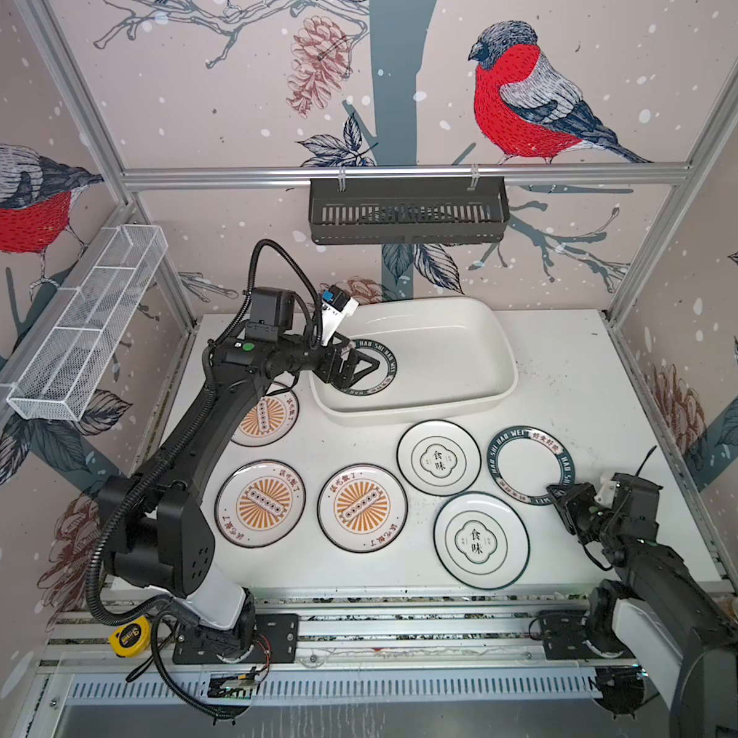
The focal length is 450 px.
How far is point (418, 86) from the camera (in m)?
0.848
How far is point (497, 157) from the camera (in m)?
0.951
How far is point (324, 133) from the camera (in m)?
0.911
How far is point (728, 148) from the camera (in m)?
0.881
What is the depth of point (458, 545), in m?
0.845
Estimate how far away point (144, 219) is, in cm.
102.0
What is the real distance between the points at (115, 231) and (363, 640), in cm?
90.2
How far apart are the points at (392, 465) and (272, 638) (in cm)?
37.5
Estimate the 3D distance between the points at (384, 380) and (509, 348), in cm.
30.4
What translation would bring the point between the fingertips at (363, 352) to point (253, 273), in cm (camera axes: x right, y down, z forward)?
-15.3, -11.3, -15.7
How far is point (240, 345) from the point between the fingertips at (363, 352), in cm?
25.7
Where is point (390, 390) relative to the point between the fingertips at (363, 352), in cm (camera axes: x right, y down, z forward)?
5.5, 8.8, 25.7
